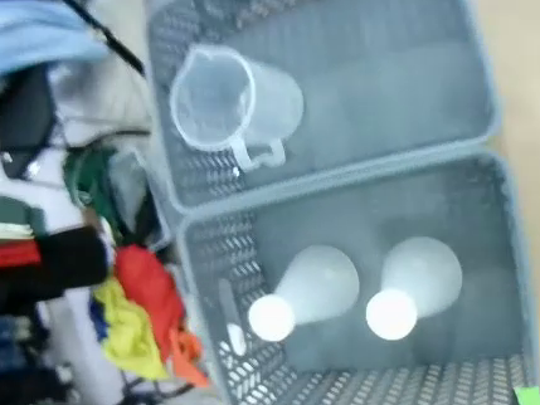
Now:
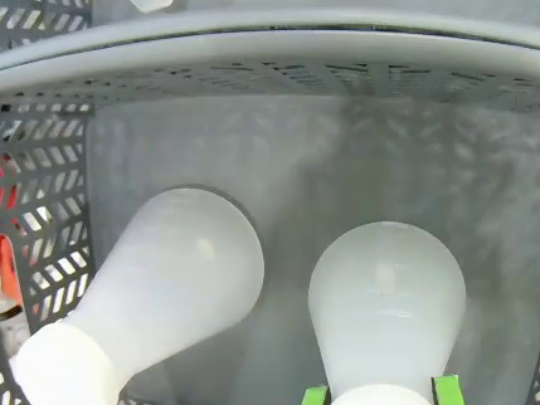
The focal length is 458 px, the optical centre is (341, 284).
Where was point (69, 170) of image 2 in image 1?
[250, 247]
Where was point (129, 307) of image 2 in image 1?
[295, 291]
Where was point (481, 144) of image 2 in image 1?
[448, 189]
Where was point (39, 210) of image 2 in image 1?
[239, 267]
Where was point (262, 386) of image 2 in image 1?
[370, 347]
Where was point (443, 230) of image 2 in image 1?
[441, 238]
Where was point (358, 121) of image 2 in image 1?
[386, 195]
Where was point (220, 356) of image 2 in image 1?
[345, 333]
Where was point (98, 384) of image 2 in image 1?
[286, 314]
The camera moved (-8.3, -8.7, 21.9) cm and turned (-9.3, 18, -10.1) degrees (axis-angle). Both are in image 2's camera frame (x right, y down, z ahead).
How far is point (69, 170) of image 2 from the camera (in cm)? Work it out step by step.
Same point in image 1: (250, 247)
Lens distortion: too large to triangulate
Depth: about 23.2 cm
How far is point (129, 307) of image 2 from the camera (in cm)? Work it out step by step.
Same point in image 1: (295, 291)
Lens distortion: too large to triangulate
Depth: about 16.1 cm
